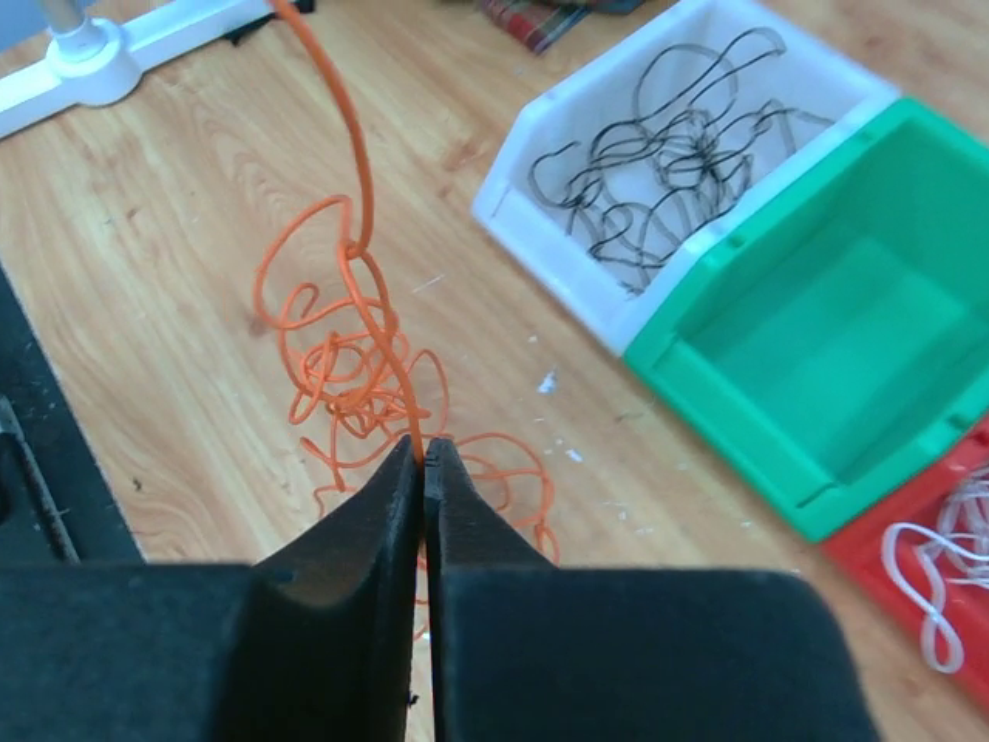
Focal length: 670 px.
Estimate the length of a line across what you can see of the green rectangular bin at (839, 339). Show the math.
True span ≈ 12.1 cm
Edges: (775, 197), (985, 411)
Span in pixels = √((985 − 775)² + (411 − 197)²) = 300 px
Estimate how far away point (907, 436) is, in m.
0.27
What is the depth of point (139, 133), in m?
0.47
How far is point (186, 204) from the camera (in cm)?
43.7
